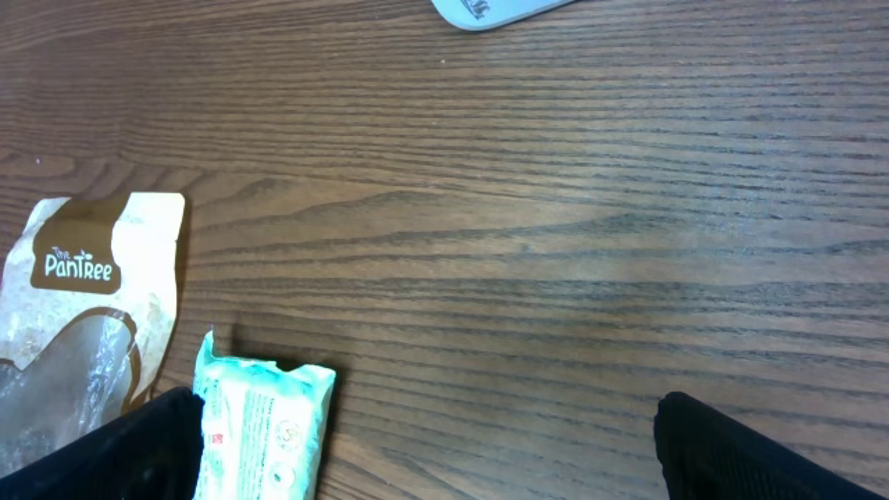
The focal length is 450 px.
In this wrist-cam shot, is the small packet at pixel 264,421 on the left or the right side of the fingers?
left
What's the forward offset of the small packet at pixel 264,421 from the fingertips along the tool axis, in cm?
about 7.9 centimeters
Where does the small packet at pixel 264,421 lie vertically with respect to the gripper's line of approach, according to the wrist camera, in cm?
down: 8.4 centimeters
